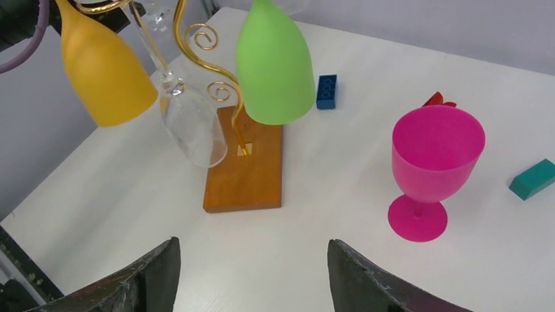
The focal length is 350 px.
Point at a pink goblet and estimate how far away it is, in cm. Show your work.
Position in the image: (438, 136)
Endpoints: (392, 155), (461, 187)
Size in pixels = √((461 − 392)² + (187 − 155)²) = 76 px
Actual size ≈ 7.8 cm
Depth = focal length × actual size ÷ size in pixels = 350 × 7.8 ÷ 76 = 35.9 cm
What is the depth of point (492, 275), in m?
0.414
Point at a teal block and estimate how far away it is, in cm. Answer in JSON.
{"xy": [541, 175], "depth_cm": 43.8}
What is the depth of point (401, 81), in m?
0.605
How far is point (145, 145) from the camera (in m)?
0.677
